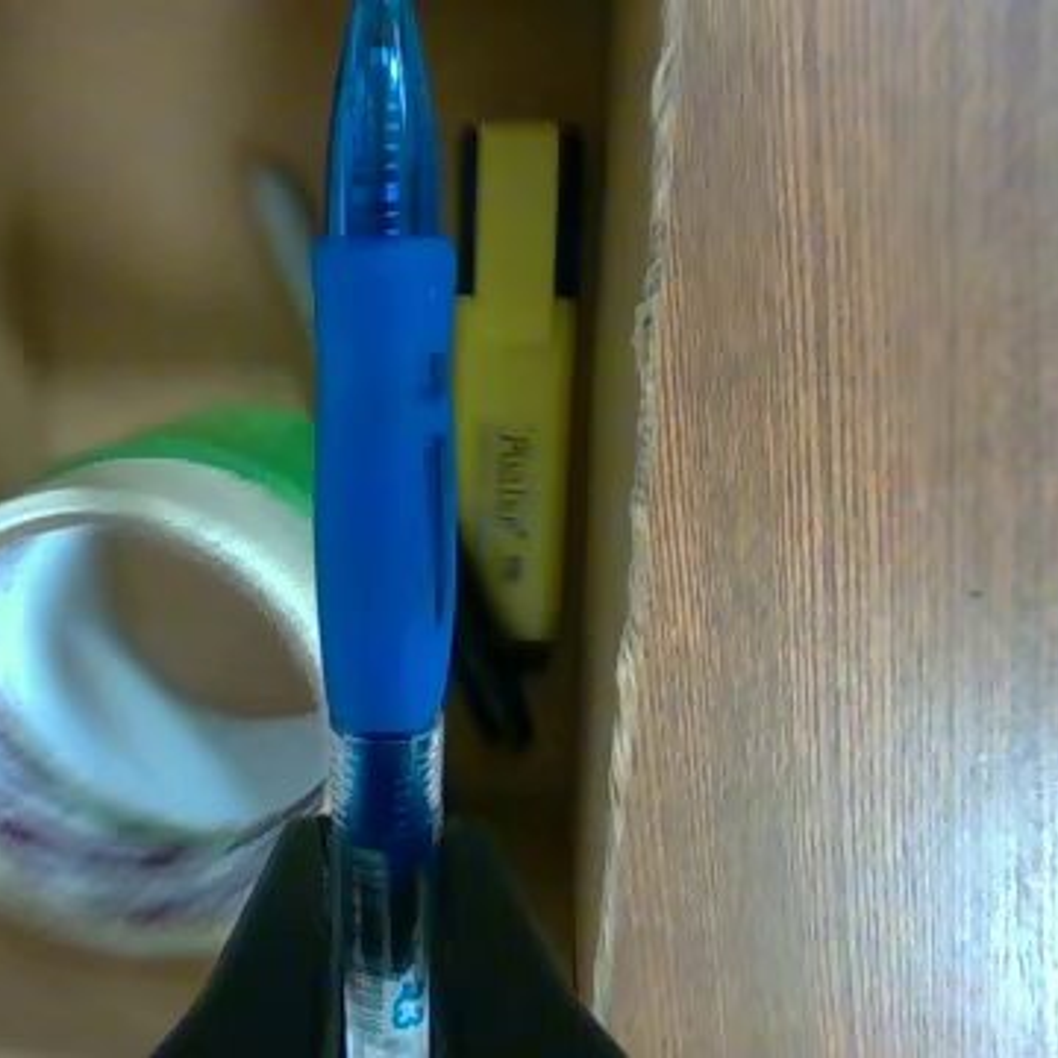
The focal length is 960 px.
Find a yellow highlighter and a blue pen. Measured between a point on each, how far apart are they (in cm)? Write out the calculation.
Yellow highlighter: pixel (521, 254), depth ≈ 19.1 cm
Blue pen: pixel (383, 251), depth ≈ 7.0 cm
Difference across the image ≈ 4.3 cm
Depth difference = 19.1 − 7.0 = 12.1 cm
Straight-line distance = √(difference across the image² + depth difference²) = √(4.3² + 12.1²) = 12.8 cm
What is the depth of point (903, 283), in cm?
19.7
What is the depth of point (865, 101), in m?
0.19
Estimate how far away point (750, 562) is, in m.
0.22
